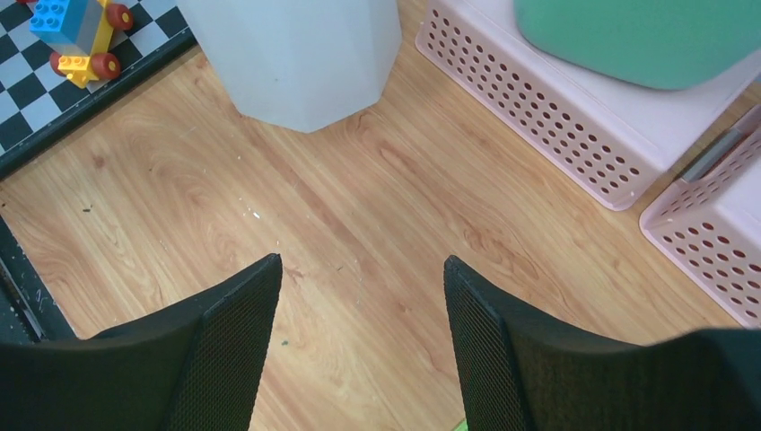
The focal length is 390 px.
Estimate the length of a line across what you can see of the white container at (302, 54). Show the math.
Actual size ≈ 17.7 cm
Edges: (213, 66), (391, 66)
Size in the image = 391 - 213 = 178 px
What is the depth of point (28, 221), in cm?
41.6
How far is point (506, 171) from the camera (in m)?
0.40
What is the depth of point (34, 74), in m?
0.44
